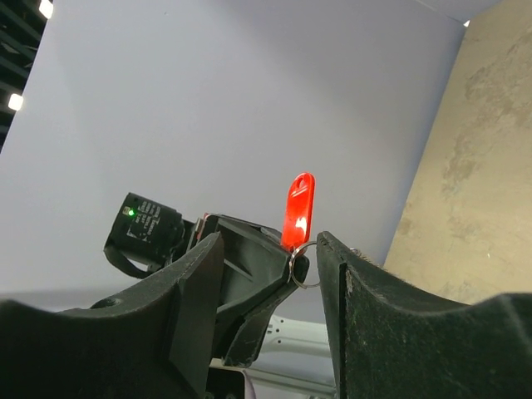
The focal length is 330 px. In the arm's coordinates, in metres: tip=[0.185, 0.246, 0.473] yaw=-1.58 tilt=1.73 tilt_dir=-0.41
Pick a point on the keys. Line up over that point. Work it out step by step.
Keys: pixel (298, 208)
Going straight down, the gripper lands at: (301, 249)
Gap right in the picture ≈ 0.008 m
Gap up in the picture ≈ 0.024 m
Picture right, in the arm's axes = (cos(yaw), sin(yaw)) = (cos(-1.58), sin(-1.58)) = (-0.009, -1.000)
Picture up, in the arm's axes = (-sin(yaw), cos(yaw)) = (1.000, -0.009)
Move = gap right × picture right + gap up × picture up = 0.008 × (-0.009, -1.000) + 0.024 × (1.000, -0.009) = (0.024, -0.008) m
Target = tip + move = (0.185, 0.246) + (0.024, -0.008) = (0.209, 0.238) m
Distance to move = √(0.024² + (-0.008)²) = 0.025 m
Lined up before moving (within 0.02 m)? 0.025 ≥ 0.02, so no
